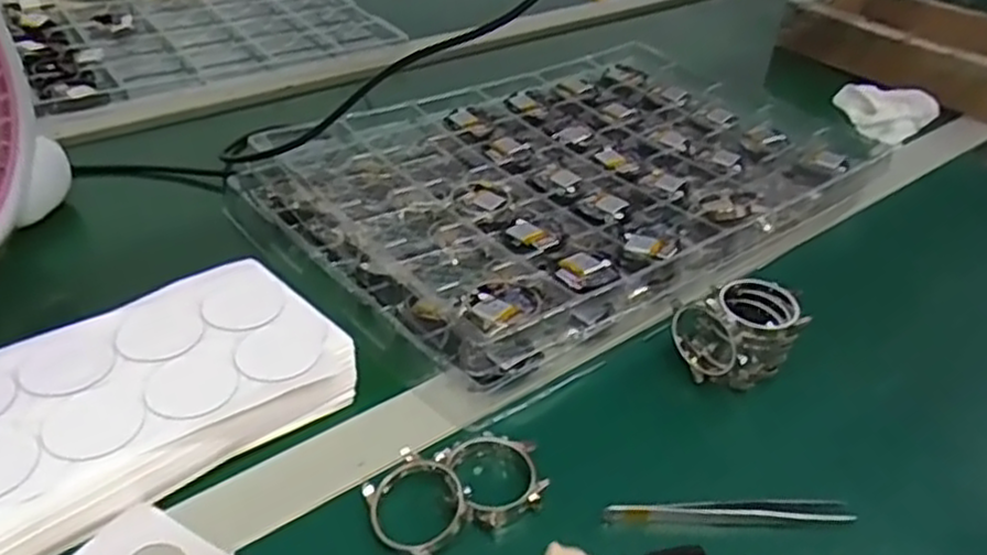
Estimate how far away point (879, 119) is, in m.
0.79
